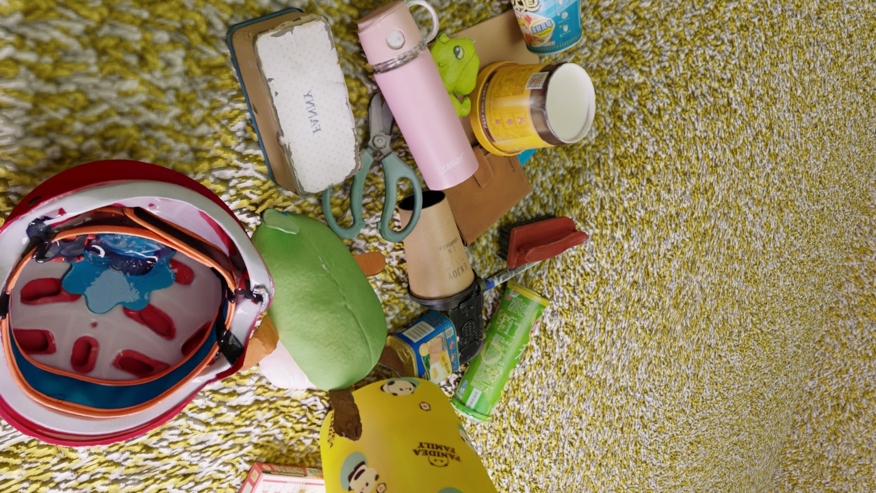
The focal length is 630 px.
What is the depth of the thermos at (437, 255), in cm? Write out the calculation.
Edges: (403, 198), (441, 303)
Real span parallel to the image plane ≈ 14.1 cm
Apparent span = sqrt((441 - 403)^2 + (303 - 198)^2) = 112 px
Depth = focal length * real span / apparent span = 630 * 14.1 / 112 = 79.3 cm
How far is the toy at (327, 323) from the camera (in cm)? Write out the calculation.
Edges: (329, 229), (334, 431)
Real span parallel to the image plane ≈ 21.2 cm
Apparent span = sqrt((334 - 329)^2 + (431 - 229)^2) = 202 px
Depth = focal length * real span / apparent span = 630 * 21.2 / 202 = 66.1 cm
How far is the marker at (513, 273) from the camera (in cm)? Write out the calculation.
Edges: (484, 289), (540, 261)
Real span parallel to the image plane ≈ 9.6 cm
Apparent span = sqrt((540 - 484)^2 + (289 - 261)^2) = 63 px
Depth = focal length * real span / apparent span = 630 * 9.6 / 63 = 96.0 cm
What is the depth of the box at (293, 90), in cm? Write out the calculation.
Edges: (268, 14), (322, 191)
Real span parallel to the image plane ≈ 18.1 cm
Apparent span = sqrt((322 - 268)^2 + (191 - 14)^2) = 185 px
Depth = focal length * real span / apparent span = 630 * 18.1 / 185 = 61.6 cm
